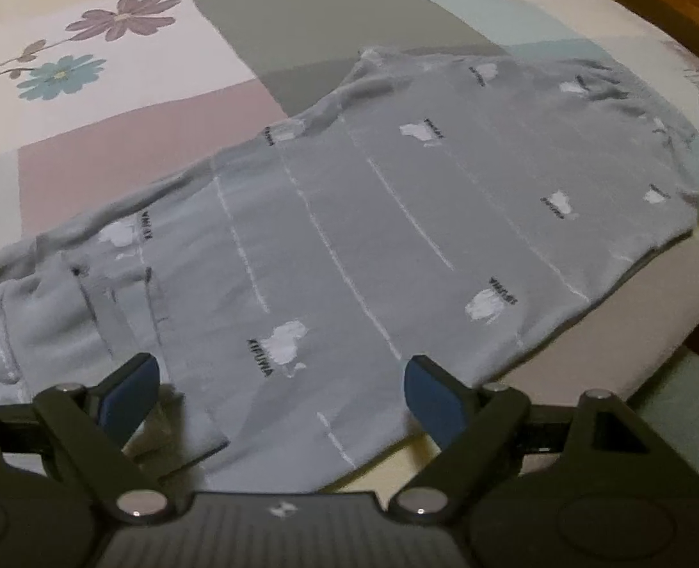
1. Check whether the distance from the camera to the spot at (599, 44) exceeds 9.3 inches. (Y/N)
Y.
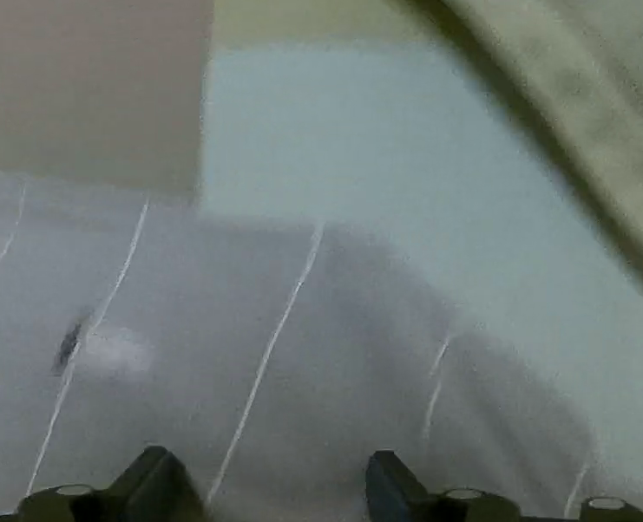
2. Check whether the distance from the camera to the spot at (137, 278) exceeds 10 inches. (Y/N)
N.
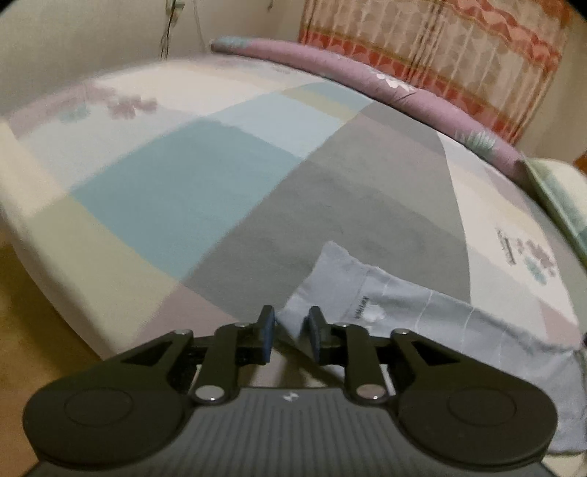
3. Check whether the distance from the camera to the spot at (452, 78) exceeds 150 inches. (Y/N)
N.
